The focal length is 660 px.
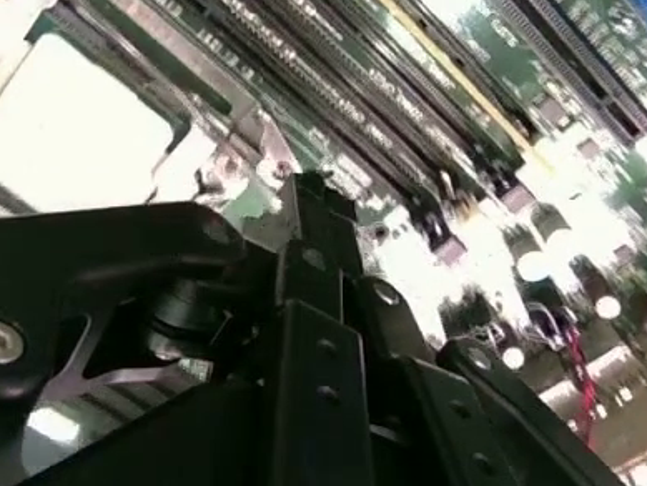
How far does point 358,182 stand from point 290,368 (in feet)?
0.314

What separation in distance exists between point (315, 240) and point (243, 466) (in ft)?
0.204

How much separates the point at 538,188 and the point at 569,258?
4.0cm

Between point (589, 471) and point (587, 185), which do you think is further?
point (587, 185)

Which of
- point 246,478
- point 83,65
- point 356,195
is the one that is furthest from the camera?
point 356,195

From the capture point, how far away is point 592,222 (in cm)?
18.4

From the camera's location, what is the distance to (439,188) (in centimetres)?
16.8

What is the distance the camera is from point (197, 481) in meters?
0.072

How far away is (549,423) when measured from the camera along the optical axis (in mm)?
113

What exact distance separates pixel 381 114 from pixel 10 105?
90mm

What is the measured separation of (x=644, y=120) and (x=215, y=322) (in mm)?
111

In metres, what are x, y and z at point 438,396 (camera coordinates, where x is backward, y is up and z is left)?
(-0.095, -0.022, -0.016)

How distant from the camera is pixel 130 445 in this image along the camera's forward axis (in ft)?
0.236

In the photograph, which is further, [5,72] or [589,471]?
[5,72]

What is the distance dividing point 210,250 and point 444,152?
7.9cm

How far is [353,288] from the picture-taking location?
12.7 cm

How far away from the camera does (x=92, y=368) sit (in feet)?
0.330

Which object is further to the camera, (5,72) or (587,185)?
(587,185)

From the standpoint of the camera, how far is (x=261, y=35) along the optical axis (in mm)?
152

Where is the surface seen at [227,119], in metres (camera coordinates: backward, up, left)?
(-0.161, 0.030, 0.024)

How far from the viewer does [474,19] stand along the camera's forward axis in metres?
0.154

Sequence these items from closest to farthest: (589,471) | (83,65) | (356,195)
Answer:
(589,471)
(83,65)
(356,195)

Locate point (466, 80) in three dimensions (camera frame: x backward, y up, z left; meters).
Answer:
(-0.159, 0.038, -0.033)
